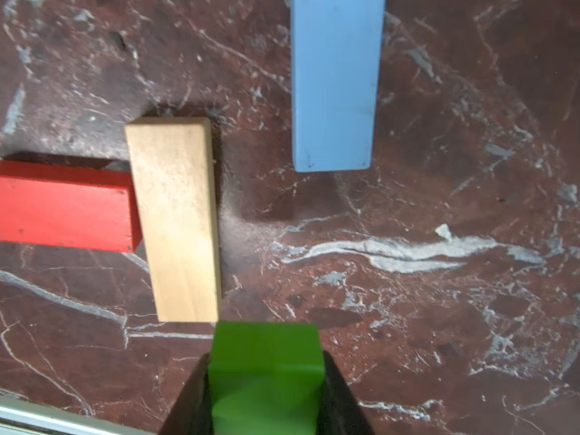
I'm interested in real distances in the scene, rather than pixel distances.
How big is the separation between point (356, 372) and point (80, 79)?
0.660 feet

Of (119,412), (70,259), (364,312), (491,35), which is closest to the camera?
(491,35)

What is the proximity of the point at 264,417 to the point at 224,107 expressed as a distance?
0.100 m

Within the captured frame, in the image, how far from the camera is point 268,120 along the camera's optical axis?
12.0 cm

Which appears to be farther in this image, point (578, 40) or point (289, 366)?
point (578, 40)

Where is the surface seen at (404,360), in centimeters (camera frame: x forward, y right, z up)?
(18.9, 6.6, -7.7)

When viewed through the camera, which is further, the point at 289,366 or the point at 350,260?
the point at 350,260

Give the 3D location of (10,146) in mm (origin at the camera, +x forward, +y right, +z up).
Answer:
(115, -119, 28)

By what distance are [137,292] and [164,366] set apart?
2.09 inches

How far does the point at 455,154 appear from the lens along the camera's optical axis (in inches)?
5.26

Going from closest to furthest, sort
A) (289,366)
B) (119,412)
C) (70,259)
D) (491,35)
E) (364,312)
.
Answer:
(289,366), (491,35), (70,259), (364,312), (119,412)

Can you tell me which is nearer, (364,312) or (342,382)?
(342,382)

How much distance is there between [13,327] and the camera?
15.7 centimetres

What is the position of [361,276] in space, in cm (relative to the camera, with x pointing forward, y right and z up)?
(15.9, 3.5, -2.7)

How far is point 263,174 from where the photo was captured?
13.0 centimetres

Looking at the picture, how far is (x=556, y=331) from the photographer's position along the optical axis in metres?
0.187

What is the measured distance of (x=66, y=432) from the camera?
7.89 inches

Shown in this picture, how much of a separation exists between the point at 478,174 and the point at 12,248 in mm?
221

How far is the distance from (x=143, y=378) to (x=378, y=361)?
142mm

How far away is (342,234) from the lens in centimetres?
14.7

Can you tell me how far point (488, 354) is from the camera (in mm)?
192

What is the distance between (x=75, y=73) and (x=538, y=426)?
1.086ft

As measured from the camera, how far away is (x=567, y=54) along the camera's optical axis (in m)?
0.119
